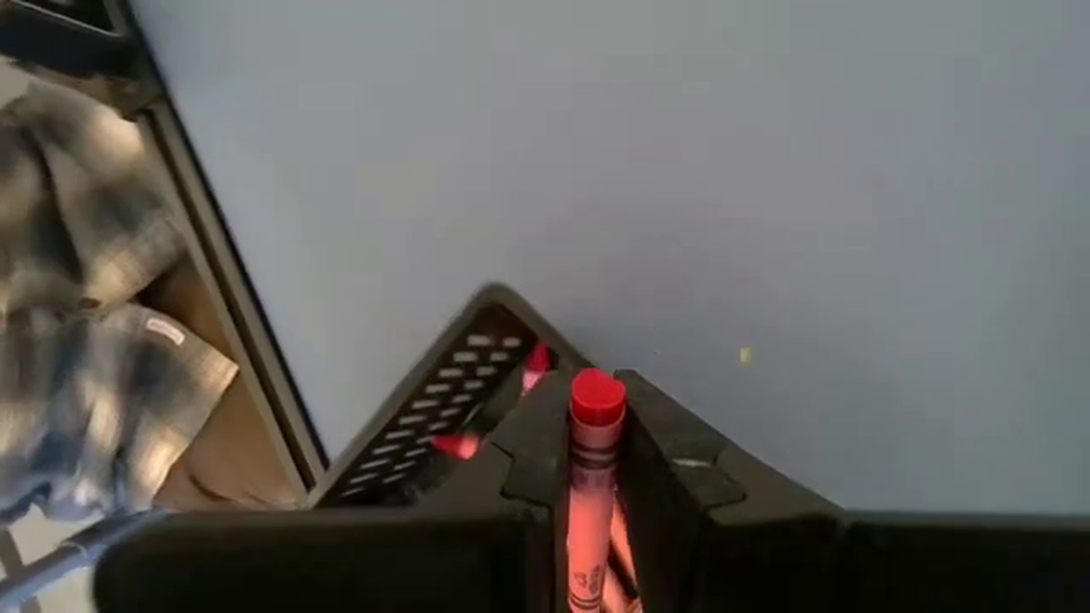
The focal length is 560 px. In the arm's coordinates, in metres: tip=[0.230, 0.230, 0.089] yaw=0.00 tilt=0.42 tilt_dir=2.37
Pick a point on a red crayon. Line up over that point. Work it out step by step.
Red crayon: pixel (595, 446)
Where the gripper would land: (652, 337)
Error right in the picture ≈ 0.004 m
Error up in the picture ≈ -0.003 m
Picture right, in the arm's axes = (cos(yaw), sin(yaw)) = (cos(0.00), sin(0.00)) = (1.000, 0.000)
Picture up, in the arm's axes = (-sin(yaw), cos(yaw)) = (0.000, 1.000)
Move = error right × picture right + error up × picture up = 0.004 × (1.000, 0.000) + (-0.003) × (0.000, 1.000) = (0.004, -0.003) m
Goal = tip + move = (0.230, 0.230) + (0.004, -0.003) = (0.234, 0.227) m
Distance to move = √(0.004² + (-0.003)²) = 0.005 m
Lined up before moving (within 0.02 m)? 0.005 < 0.02, so yes
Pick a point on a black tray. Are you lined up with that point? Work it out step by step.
Black tray: pixel (426, 409)
Where the gripper would land: (652, 337)
Error right in the picture ≈ -0.065 m
Error up in the picture ≈ -0.020 m
Picture right, in the arm's axes = (cos(yaw), sin(yaw)) = (cos(0.00), sin(0.00)) = (1.000, 0.000)
Picture up, in the arm's axes = (-sin(yaw), cos(yaw)) = (0.000, 1.000)
Move = error right × picture right + error up × picture up = -0.065 × (1.000, 0.000) + (-0.020) × (0.000, 1.000) = (-0.065, -0.020) m
Goal = tip + move = (0.230, 0.230) + (-0.065, -0.020) = (0.165, 0.210) m
Distance to move = √((-0.065)² + (-0.020)²) = 0.068 m
Lined up (within 0.02 m)? 0.068 ≥ 0.02, so no
